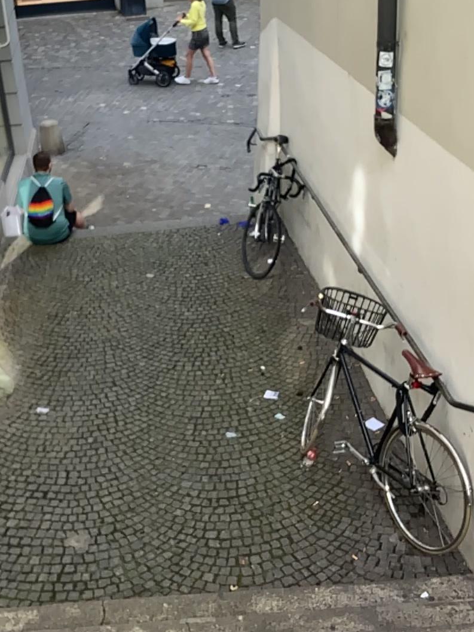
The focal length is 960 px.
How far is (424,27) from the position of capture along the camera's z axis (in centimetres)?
468

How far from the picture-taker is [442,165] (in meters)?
4.64

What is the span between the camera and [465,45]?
164 inches

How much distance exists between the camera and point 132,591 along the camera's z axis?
16.1 feet

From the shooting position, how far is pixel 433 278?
492 centimetres

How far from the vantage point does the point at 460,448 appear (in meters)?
4.82

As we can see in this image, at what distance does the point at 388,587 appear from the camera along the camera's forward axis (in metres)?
4.58

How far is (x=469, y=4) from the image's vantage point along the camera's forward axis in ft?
13.3

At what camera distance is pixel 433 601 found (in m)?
4.35
